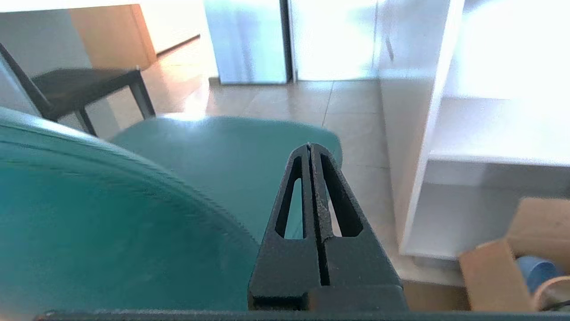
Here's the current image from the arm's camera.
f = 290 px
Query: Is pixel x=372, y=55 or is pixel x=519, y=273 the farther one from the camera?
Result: pixel x=372, y=55
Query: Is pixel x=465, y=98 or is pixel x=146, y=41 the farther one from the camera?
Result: pixel x=146, y=41
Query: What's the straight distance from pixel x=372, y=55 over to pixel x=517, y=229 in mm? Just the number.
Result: 1845
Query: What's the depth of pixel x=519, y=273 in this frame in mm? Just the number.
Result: 644
